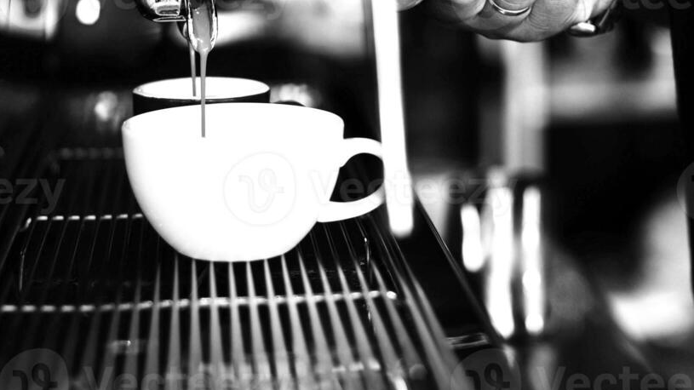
depth from camera for pixel 238,166
In cm, please. Just the number.
=> 53.6
Looking at this photo, what's the depth of the coffee pouring into cup at 240,175, in cm? Just the number.
=> 53.7
Camera-to-pixel 248,217 range, in cm? Just the number.
=> 54.1
Of pixel 247,25 and pixel 206,268, which lies nearer to the camera?
=> pixel 206,268
